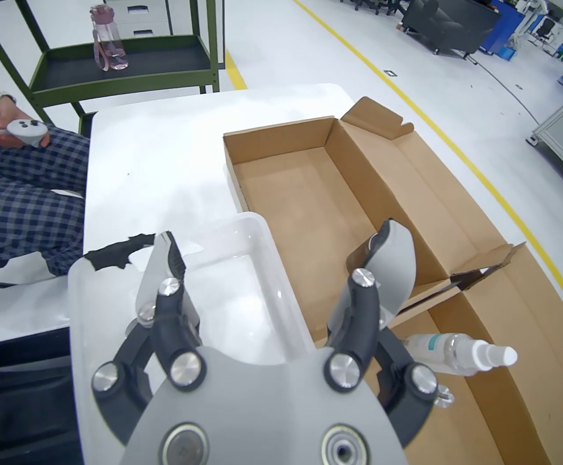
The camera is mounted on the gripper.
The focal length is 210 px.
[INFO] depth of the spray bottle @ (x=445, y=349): 20.6 cm
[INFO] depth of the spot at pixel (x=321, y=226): 35.2 cm
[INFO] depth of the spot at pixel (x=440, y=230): 33.1 cm
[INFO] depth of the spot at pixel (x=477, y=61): 283.5 cm
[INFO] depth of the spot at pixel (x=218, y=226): 22.6 cm
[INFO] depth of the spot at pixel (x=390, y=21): 291.5 cm
